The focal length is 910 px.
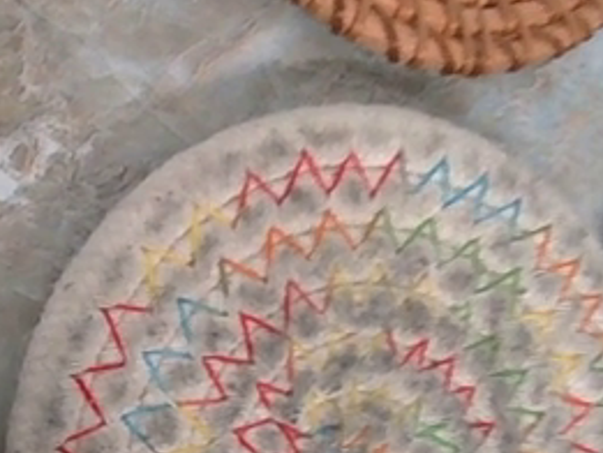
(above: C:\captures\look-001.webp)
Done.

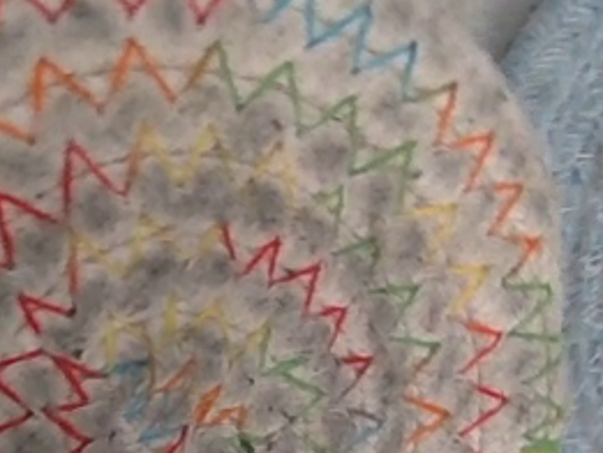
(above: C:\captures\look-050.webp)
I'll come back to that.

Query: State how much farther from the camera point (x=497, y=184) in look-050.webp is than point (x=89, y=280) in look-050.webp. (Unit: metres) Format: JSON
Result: {"estimate_m": 0.024}
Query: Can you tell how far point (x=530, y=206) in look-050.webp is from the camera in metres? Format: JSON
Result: {"estimate_m": 0.111}
